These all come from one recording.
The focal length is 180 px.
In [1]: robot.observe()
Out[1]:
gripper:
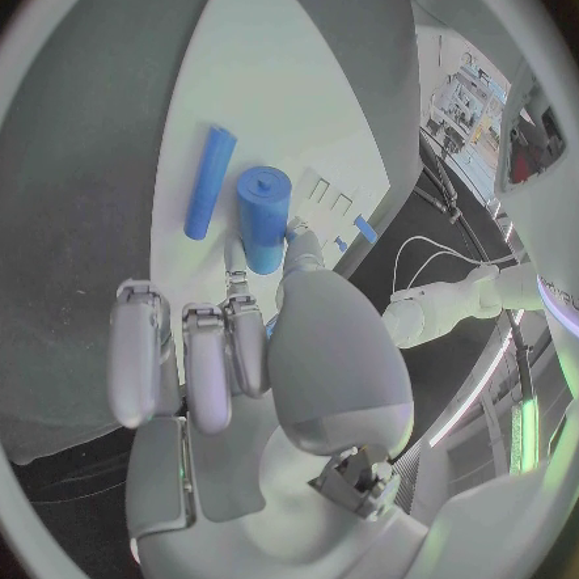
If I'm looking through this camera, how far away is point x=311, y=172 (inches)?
Around 5.5 inches
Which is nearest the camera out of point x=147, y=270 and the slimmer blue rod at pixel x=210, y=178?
The slimmer blue rod at pixel x=210, y=178
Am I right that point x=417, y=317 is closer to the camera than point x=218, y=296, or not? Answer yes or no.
No
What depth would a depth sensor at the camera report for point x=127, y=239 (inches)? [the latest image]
Around 3.0 inches
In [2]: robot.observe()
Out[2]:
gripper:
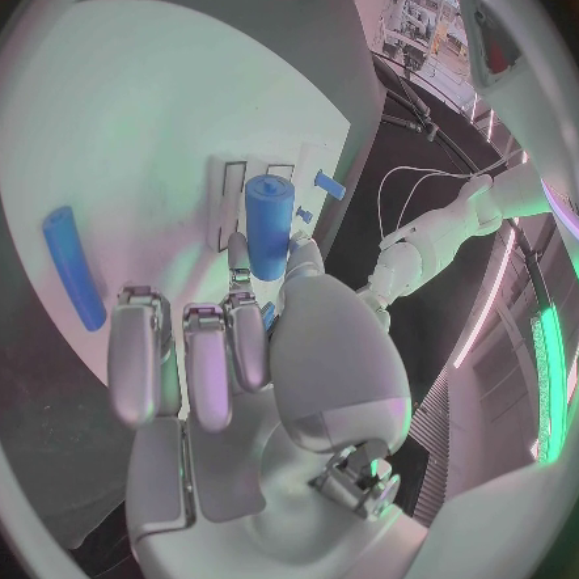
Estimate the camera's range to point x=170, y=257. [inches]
Around 4.0 inches
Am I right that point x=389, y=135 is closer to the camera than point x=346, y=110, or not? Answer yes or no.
No
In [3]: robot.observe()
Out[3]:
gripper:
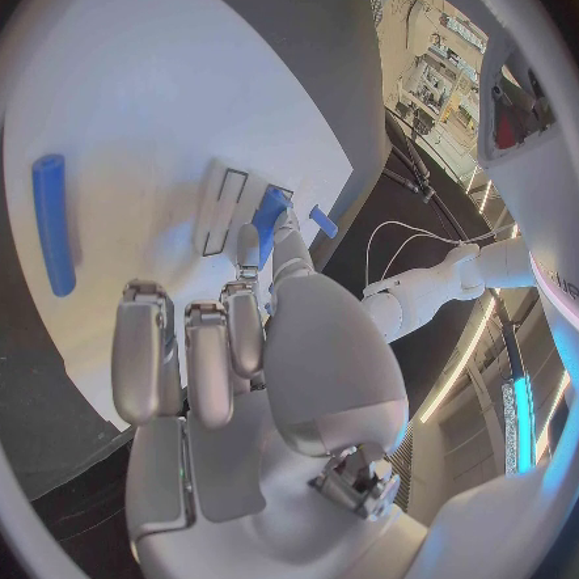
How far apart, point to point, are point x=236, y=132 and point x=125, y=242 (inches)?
Around 3.4 inches
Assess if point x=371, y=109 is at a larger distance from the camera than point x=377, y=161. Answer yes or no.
No
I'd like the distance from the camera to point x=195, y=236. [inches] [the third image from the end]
Around 3.5 inches
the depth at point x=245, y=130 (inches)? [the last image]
Around 3.7 inches
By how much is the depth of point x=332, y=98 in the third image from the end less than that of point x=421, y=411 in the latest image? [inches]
63.5 inches
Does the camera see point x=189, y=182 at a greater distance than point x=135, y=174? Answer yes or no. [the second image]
Yes
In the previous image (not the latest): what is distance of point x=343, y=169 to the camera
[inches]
Around 13.9 inches
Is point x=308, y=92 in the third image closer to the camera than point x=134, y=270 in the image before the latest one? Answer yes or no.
No
